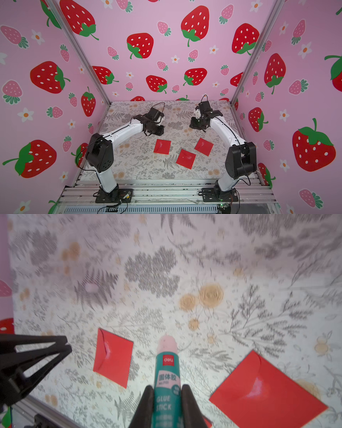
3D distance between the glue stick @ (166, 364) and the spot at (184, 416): 3.2 centimeters
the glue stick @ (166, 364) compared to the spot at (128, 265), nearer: the glue stick @ (166, 364)
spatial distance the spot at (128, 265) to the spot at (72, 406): 43.4 centimeters
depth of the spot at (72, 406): 39.7 centimeters
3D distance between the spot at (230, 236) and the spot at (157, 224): 13.8 centimeters
